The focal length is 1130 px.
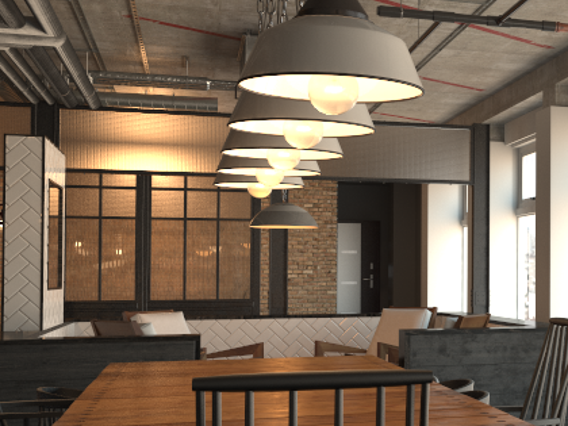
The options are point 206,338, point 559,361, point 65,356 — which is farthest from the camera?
point 206,338

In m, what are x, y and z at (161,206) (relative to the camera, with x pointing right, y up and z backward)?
(-1.14, 0.06, -12.57)

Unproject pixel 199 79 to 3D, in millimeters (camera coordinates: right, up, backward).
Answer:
(-675, 1177, -10869)

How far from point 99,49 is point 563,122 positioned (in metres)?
3.94

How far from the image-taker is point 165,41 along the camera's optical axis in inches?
400

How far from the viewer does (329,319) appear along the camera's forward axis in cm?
1081

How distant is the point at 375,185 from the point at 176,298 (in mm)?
7129

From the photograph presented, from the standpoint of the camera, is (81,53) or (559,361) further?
(81,53)

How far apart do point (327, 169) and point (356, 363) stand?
21.4 feet

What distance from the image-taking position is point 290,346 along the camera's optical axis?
10.8m

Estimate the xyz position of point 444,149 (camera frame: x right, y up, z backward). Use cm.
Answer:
(157, 66, -1174)

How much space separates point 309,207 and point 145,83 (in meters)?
5.73

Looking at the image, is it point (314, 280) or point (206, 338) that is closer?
point (206, 338)

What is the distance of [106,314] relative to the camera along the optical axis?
491 inches

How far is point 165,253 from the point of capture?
12.5 metres

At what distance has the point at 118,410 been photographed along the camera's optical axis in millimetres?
3644

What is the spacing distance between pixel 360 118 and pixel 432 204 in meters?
12.5

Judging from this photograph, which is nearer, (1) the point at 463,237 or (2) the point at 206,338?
(2) the point at 206,338

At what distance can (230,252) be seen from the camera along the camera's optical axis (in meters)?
12.6

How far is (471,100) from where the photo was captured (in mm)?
12505

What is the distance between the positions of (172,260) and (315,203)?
13.8 feet

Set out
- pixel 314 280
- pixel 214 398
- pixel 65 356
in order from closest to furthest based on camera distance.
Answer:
pixel 214 398 < pixel 65 356 < pixel 314 280

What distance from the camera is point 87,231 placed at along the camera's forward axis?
1251cm
